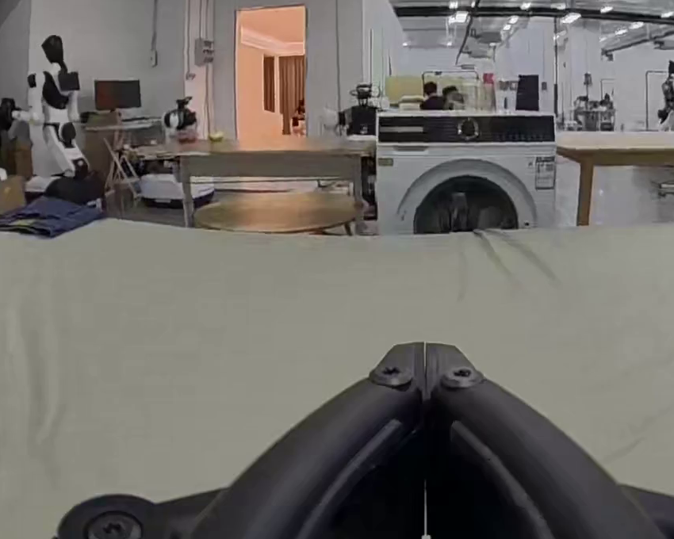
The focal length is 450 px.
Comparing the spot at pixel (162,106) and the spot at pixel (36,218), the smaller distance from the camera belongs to the spot at pixel (36,218).
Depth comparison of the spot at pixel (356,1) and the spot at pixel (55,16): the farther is the spot at pixel (356,1).
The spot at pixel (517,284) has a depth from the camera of 0.70 metres.
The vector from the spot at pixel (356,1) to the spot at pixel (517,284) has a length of 6.18 metres.
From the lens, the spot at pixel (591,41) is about 6.04 metres away.
